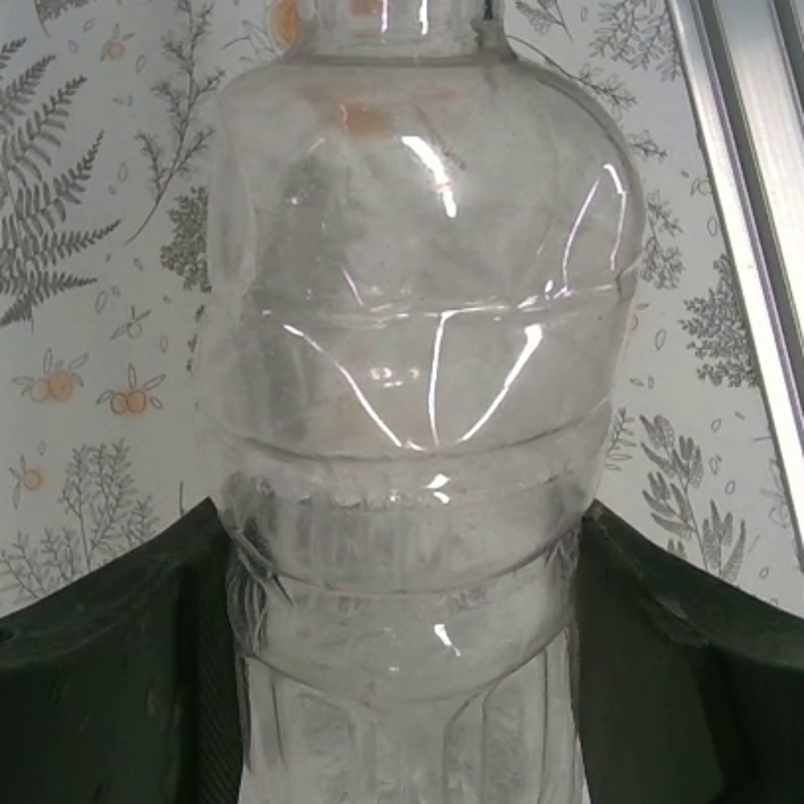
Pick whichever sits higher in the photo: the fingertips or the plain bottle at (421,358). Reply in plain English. In the photo, the plain bottle at (421,358) appears higher than the fingertips.
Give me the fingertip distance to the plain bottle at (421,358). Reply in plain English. The gap from the gripper tips to the plain bottle at (421,358) is around 0.069 meters.
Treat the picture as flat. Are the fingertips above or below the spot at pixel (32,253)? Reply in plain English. In the picture, the fingertips are below the spot at pixel (32,253).
